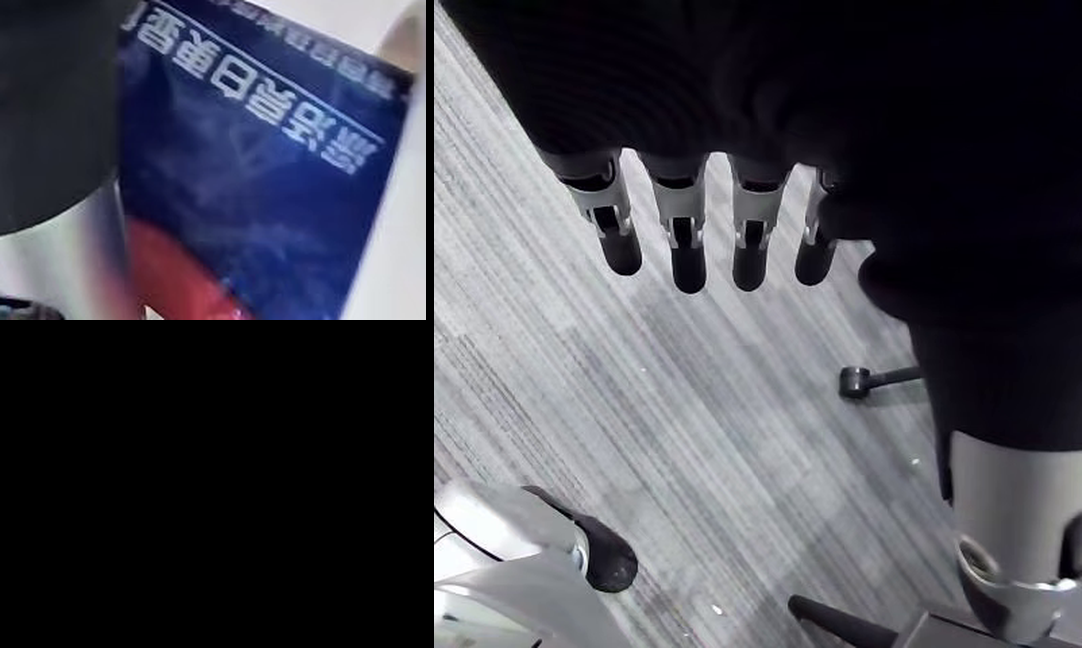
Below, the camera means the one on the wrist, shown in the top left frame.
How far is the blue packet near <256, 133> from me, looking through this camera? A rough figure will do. 10 centimeters
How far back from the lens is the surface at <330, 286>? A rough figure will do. 10 centimeters
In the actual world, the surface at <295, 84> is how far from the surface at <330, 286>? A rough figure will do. 4 centimeters
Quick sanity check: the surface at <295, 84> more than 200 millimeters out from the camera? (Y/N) N
